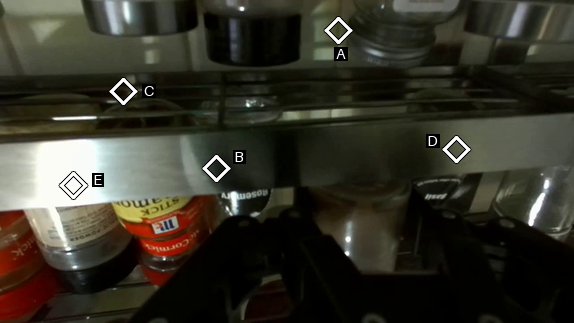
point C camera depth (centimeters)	17
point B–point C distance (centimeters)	9
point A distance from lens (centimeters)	18
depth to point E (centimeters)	11
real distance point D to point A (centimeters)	10
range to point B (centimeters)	12
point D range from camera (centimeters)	13
